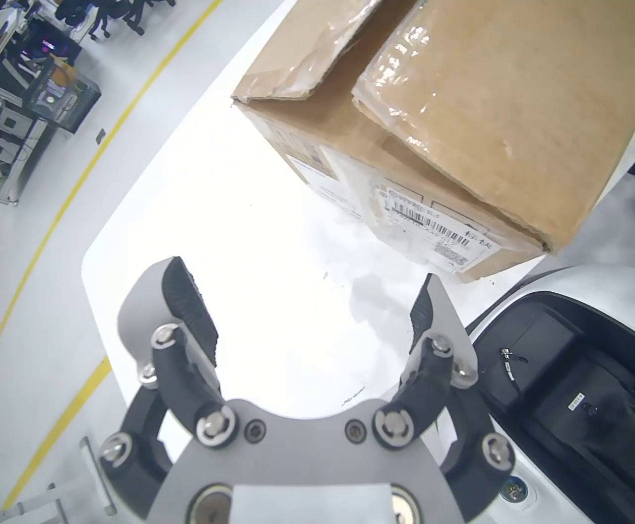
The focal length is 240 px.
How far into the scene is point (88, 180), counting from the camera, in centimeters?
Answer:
About 176.3 centimeters
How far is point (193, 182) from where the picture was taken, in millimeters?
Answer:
About 430 millimeters
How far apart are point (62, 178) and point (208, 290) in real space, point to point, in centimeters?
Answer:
About 270.2 centimeters
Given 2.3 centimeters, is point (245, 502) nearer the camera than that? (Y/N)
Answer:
N
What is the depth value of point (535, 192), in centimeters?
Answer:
About 9.2 centimeters
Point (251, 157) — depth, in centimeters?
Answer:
About 38.8 centimeters
